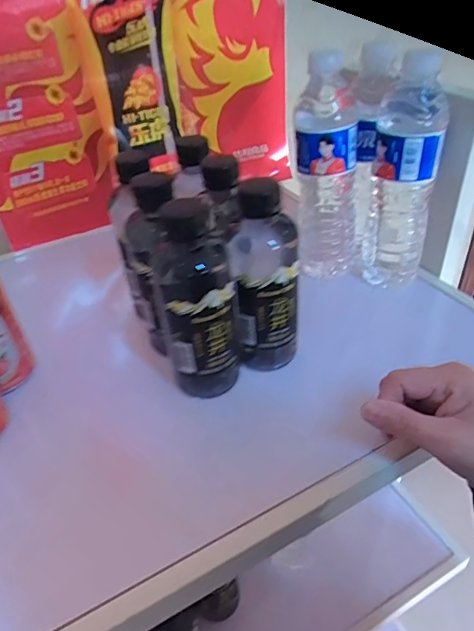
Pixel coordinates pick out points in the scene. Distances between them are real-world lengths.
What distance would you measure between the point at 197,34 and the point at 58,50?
191 millimetres

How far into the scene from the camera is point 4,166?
1.990 ft

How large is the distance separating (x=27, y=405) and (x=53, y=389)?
28 millimetres

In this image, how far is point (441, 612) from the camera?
85.8 centimetres

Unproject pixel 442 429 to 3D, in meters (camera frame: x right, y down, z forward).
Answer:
(0.129, 0.072, 0.299)

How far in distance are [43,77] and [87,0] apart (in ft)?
0.334

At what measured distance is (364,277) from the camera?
516 mm

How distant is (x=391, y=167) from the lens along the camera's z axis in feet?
1.414

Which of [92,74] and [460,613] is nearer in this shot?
[92,74]

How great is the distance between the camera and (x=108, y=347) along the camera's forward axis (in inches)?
19.36

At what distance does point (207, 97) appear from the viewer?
0.701 meters

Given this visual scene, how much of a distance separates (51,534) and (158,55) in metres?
0.582

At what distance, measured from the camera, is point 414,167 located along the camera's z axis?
419 millimetres

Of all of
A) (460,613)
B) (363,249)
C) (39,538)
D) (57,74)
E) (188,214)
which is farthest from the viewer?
(460,613)

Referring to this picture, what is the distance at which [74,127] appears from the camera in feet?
2.055

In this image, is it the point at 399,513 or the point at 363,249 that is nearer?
the point at 363,249

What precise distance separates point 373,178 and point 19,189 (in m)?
0.452

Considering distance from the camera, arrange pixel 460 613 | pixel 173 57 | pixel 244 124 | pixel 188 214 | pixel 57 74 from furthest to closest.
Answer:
pixel 460 613 → pixel 244 124 → pixel 173 57 → pixel 57 74 → pixel 188 214

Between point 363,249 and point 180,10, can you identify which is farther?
point 180,10

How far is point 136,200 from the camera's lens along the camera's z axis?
37.6 centimetres

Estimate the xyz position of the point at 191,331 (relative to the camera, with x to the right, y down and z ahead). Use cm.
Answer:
(-3.4, 1.2, 35.5)

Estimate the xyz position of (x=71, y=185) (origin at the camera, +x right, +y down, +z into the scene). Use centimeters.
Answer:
(-22.9, -18.0, 65.7)

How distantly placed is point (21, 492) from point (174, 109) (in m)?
0.533
